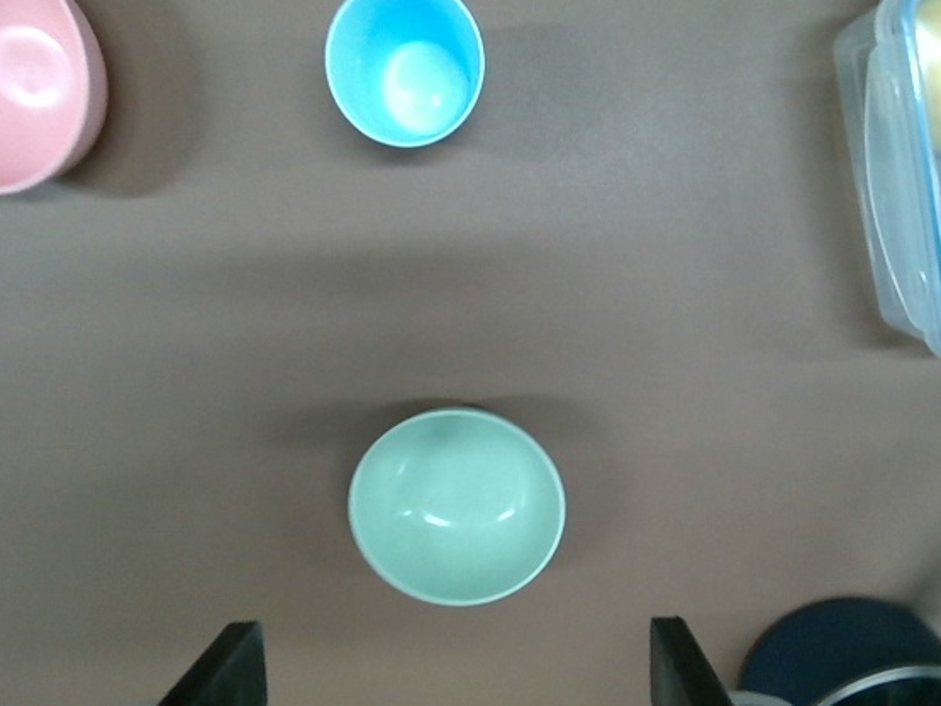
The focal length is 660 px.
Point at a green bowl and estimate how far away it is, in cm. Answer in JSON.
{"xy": [455, 496], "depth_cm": 45.7}
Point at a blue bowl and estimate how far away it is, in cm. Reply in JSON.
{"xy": [402, 44], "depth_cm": 37.6}
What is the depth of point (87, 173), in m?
0.405
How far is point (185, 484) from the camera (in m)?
0.466
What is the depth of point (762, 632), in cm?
49.8
